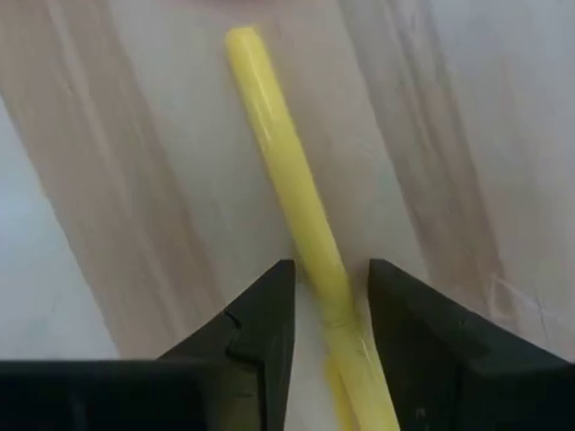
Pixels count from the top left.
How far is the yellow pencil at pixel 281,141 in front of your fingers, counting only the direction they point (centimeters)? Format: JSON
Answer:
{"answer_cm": 0.5}
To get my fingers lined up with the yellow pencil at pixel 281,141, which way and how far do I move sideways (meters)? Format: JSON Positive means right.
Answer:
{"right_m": -0.013}
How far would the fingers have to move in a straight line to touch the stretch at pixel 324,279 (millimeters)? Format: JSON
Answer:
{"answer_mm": 3}
